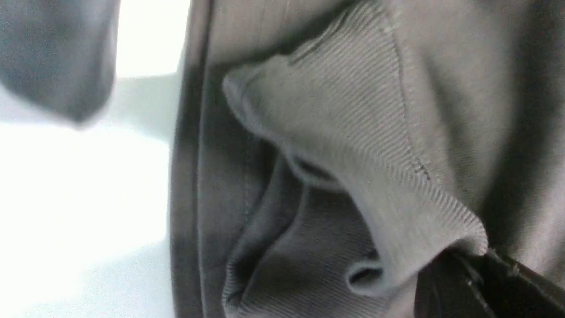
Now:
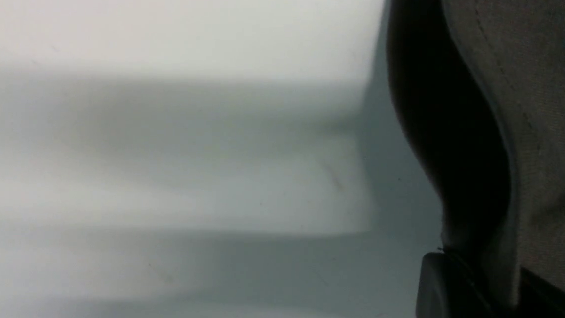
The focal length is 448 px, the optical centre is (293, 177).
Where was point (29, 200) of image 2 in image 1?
out of view
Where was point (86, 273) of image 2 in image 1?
out of view
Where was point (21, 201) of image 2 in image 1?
out of view
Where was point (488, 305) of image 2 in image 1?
on the gripper
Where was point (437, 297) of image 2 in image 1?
on the gripper
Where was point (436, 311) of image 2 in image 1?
on the gripper
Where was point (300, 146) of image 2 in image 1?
out of view
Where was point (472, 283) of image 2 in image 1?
on the gripper
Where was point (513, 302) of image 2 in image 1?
on the gripper
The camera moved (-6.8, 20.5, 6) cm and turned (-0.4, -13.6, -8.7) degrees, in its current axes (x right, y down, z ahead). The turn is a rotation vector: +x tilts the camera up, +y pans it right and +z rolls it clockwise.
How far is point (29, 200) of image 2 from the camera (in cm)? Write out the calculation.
In image 1: out of view, so can't triangulate
Depth by eye ≈ 13.9 cm
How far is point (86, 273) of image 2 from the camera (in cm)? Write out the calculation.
In image 1: out of view, so can't triangulate
Depth by eye ≈ 14.8 cm
